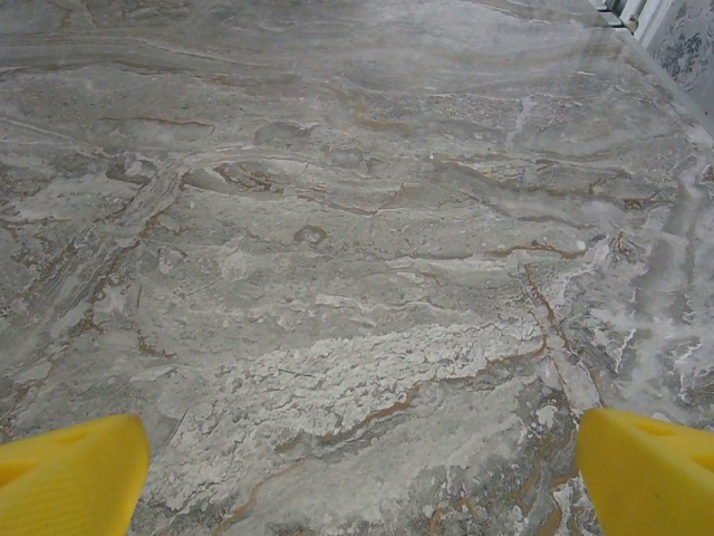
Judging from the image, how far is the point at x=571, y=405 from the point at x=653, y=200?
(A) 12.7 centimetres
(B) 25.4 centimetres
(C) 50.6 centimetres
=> A
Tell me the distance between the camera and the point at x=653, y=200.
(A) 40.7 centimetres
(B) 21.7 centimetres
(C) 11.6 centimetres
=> B
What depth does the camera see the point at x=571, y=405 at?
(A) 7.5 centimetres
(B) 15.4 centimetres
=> B
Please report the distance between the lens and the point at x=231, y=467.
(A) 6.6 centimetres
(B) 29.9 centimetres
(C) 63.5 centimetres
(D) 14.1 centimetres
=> D
